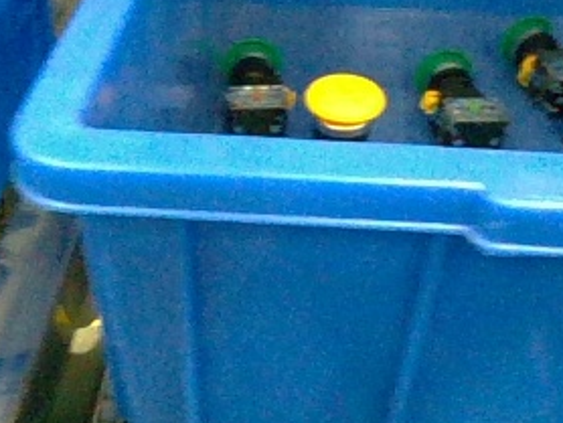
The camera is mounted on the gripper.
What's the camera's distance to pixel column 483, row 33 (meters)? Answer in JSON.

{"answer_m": 0.637}

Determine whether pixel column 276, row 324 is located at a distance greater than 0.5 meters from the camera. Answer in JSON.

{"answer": false}

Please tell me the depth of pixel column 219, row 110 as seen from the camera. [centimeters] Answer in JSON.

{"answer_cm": 52.2}

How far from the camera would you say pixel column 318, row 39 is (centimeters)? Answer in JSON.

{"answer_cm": 61.3}

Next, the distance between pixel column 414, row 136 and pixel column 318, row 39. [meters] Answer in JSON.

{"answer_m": 0.147}

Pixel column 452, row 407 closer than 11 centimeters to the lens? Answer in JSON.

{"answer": false}

